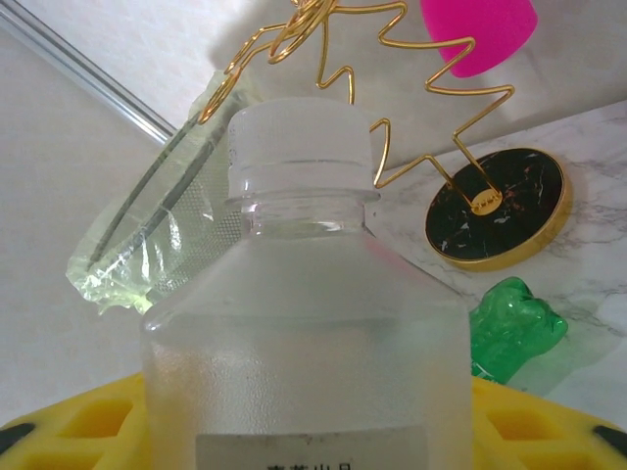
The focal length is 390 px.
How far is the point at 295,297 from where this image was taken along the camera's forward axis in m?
0.06

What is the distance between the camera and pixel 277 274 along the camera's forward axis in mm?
65

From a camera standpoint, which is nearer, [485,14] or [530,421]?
[530,421]

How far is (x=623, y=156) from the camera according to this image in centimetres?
36.2

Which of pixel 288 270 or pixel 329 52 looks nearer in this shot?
pixel 288 270

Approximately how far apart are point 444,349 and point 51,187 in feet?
2.57

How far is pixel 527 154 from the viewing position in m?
0.42

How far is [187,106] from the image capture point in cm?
70.8

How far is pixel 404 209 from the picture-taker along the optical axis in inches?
21.70

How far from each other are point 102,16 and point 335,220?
0.69m

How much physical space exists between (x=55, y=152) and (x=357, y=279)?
0.79 m

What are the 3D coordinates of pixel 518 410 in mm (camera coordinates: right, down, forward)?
(36, 30, 67)

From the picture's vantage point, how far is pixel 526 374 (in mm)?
316

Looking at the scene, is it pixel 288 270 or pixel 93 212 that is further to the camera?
pixel 93 212

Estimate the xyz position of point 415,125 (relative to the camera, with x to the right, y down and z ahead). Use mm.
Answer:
(146, -160, 547)

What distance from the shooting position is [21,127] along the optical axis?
2.125 ft

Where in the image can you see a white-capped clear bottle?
(309,324)

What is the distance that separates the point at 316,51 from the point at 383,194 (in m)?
0.23
